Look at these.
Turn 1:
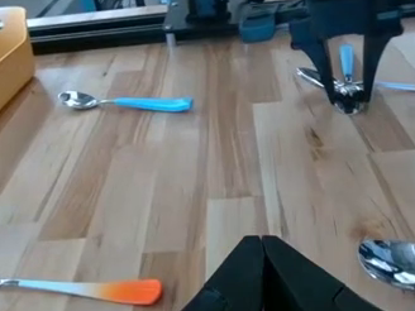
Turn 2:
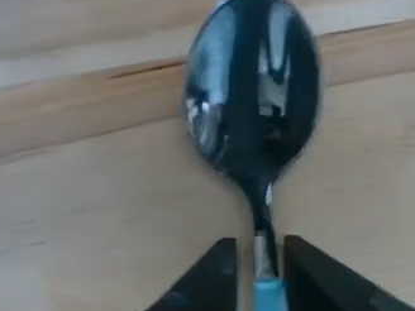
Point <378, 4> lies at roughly 0.087 m from the camera.
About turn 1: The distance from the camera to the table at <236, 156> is 0.358 m.
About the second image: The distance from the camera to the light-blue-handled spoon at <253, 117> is 0.082 m.
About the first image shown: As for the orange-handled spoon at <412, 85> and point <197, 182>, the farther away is the orange-handled spoon at <412, 85>.
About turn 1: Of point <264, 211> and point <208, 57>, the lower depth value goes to point <264, 211>.
